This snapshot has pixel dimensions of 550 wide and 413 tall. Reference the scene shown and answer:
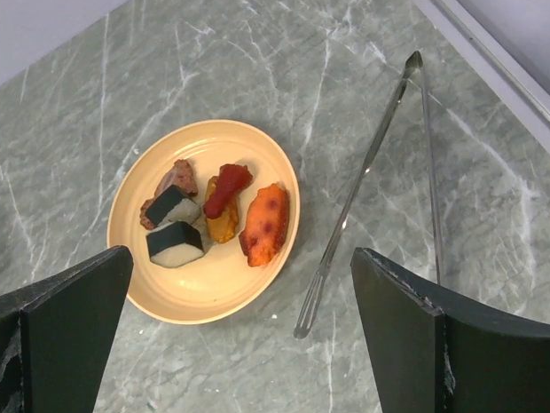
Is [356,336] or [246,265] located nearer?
[356,336]

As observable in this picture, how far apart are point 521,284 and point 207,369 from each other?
25.9 cm

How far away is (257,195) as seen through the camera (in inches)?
13.98

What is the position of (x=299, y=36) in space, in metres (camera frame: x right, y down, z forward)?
(0.026, -0.188, 0.428)

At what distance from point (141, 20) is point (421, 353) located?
56.1cm

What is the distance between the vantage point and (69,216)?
17.31 inches

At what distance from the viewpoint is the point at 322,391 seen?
30.3 cm

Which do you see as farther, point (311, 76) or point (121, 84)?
point (121, 84)

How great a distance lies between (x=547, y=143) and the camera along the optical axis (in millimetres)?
318

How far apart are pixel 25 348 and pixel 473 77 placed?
15.26 inches

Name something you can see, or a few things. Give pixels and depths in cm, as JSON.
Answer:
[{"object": "plate", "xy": [210, 289], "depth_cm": 35.2}]

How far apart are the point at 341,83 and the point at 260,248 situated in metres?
0.19

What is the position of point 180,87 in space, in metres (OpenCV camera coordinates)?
(-0.114, -0.142, 0.455)

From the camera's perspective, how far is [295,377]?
0.31m

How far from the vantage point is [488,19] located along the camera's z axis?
0.39 m

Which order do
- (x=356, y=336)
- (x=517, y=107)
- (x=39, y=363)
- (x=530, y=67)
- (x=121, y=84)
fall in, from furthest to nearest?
(x=121, y=84), (x=530, y=67), (x=517, y=107), (x=356, y=336), (x=39, y=363)

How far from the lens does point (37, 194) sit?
468mm

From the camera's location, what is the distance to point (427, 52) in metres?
0.38
